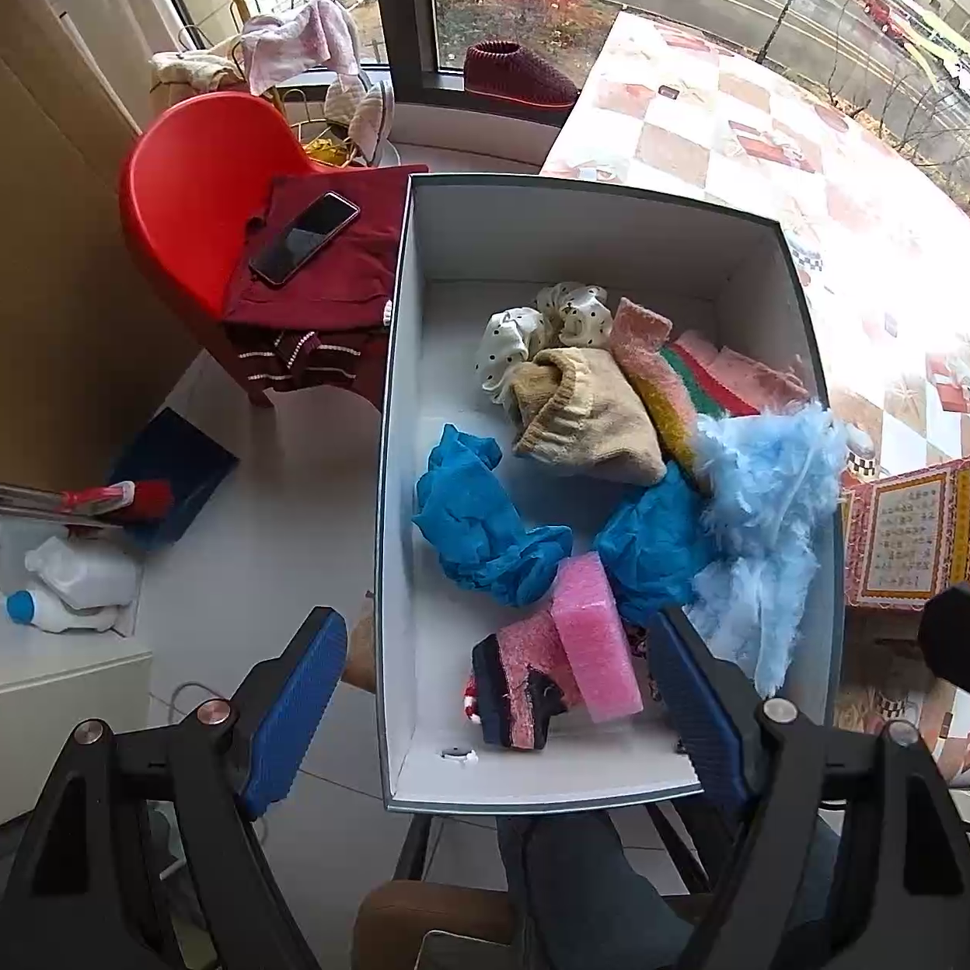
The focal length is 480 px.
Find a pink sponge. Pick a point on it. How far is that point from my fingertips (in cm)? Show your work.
Where the fingertips would meet: pixel (494, 614), depth ≈ 13.1 cm
Pink sponge: pixel (583, 606), depth ≈ 18.6 cm
Forward = object depth - fingertip depth = 18.6 - 13.1 = 5.5 cm
Right of the fingertips ≈ 3.5 cm
Down from the fingertips ≈ 1.2 cm
Distance = √(forward² + right² + down²) = √(5.5² + 3.5² + 1.2²) = 6.6 cm
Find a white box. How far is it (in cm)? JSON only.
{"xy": [483, 242], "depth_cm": 24.9}
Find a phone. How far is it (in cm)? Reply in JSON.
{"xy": [306, 235], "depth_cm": 55.1}
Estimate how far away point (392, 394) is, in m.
0.186
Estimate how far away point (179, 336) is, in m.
0.766
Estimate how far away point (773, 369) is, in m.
0.228
